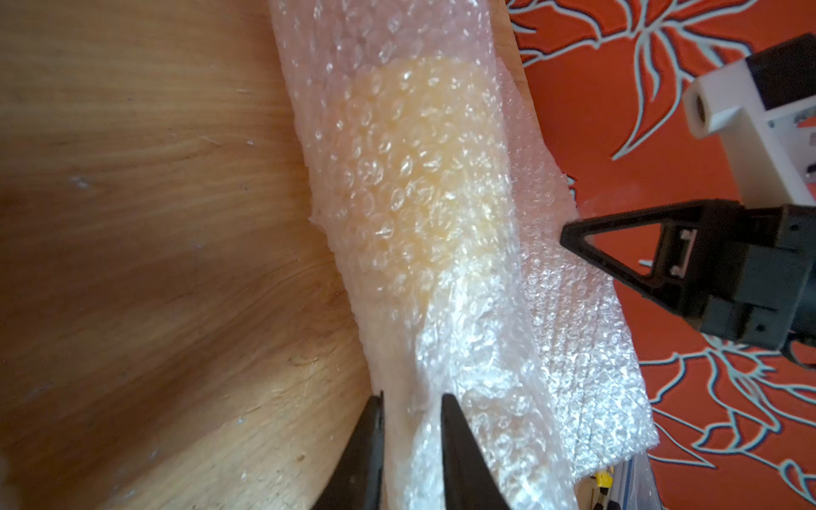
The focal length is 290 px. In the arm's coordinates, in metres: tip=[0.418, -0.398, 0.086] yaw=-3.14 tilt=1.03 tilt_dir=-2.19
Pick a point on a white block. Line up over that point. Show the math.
White block: at (728, 114)
Spot straight below the gripper: (324, 389)
Error right in the picture ~ 0.156 m
Error up in the picture ~ 0.139 m
Picture right, in the arm's axes = (cos(yaw), sin(yaw)) = (cos(-3.14), sin(-3.14)) = (-1.000, -0.002)
Picture up, in the arm's axes = (-sin(yaw), cos(yaw)) = (0.002, -1.000)
Move = error right * picture right + error up * picture up = 0.156 * (-1.000, -0.002) + 0.139 * (0.002, -1.000) = (-0.156, -0.139) m
Goal = tip + move = (0.418, -0.398) + (-0.156, -0.139) = (0.262, -0.537) m
Length of the move = sqrt((-0.156)**2 + (-0.139)**2) = 0.209 m
Already lined up (within 0.02 m)? 0.209 >= 0.02, so no
